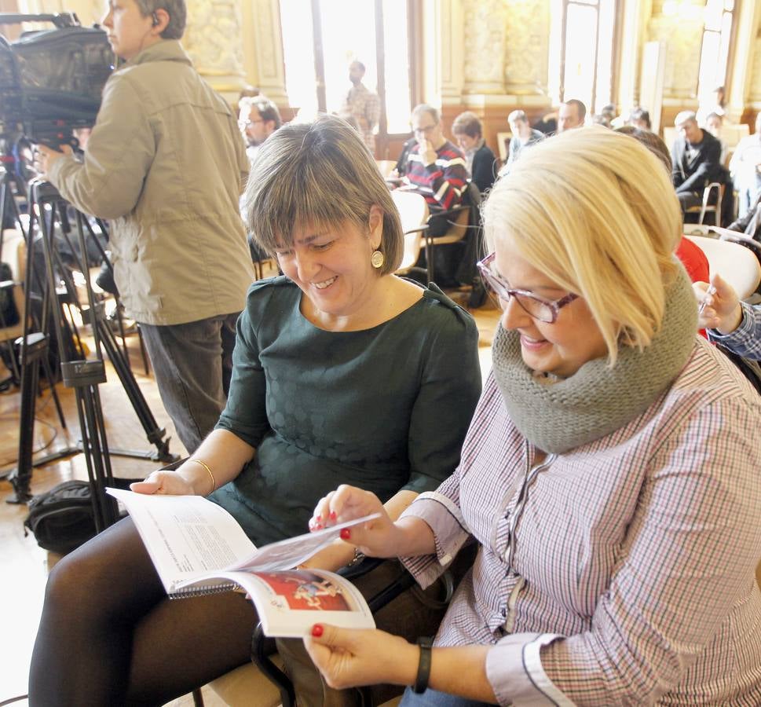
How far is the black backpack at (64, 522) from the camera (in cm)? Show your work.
Edge pixels: (63, 482), (63, 555)
Physical span ≈ 22.2 cm
Span in pixels = 555 − 482 = 73 px
Focal length ≈ 650 px
Distance = focal length × physical span / span in pixels = 650 × 22.2 / 73 = 197.7 cm
